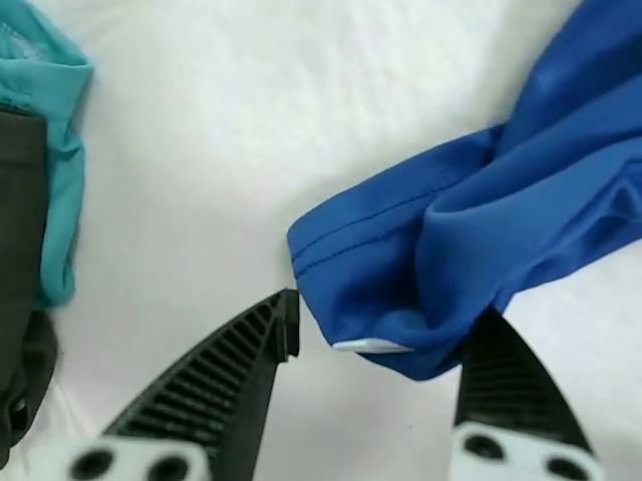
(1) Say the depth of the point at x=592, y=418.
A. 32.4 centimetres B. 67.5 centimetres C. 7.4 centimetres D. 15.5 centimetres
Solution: D
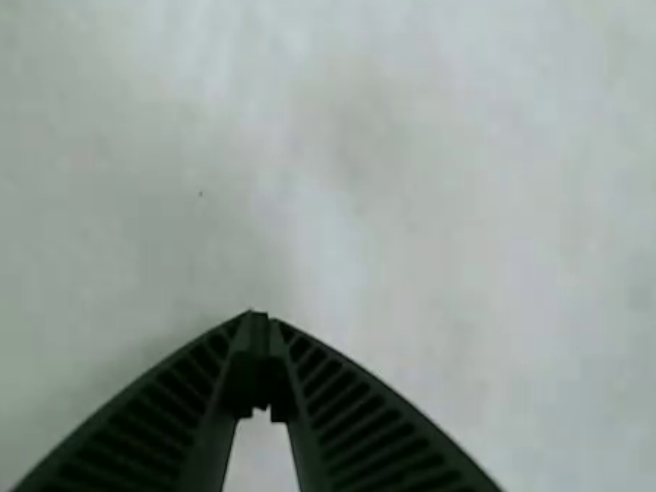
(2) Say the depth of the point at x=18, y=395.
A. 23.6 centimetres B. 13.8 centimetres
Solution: B
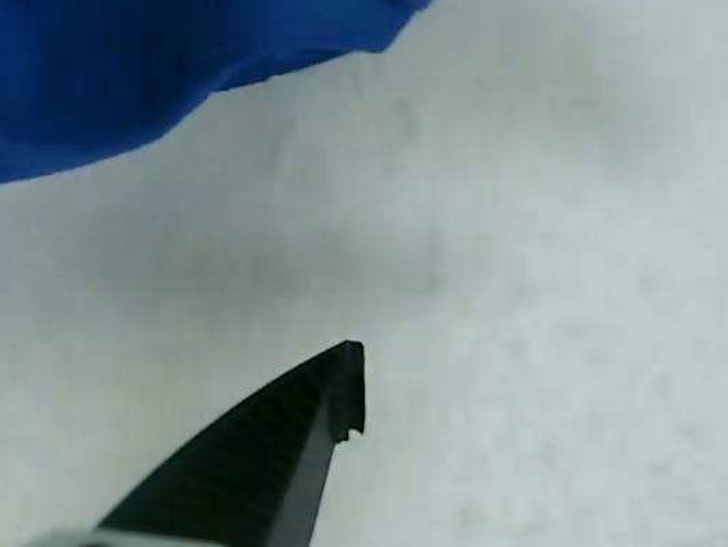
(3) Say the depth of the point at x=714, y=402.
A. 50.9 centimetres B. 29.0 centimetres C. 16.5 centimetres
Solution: C
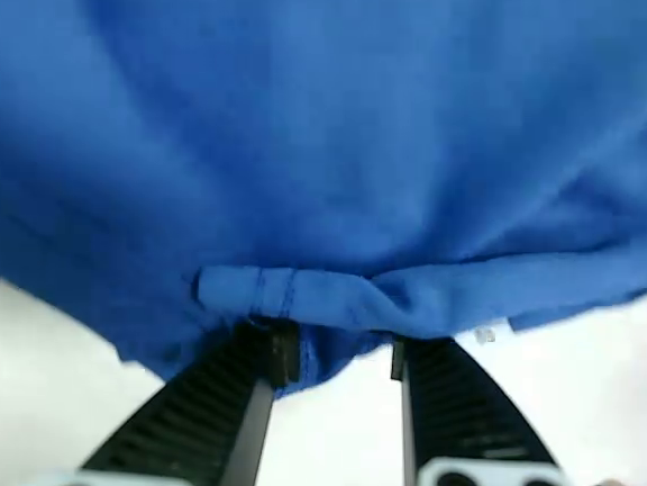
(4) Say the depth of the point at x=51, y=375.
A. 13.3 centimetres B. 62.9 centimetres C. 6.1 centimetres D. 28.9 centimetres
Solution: A
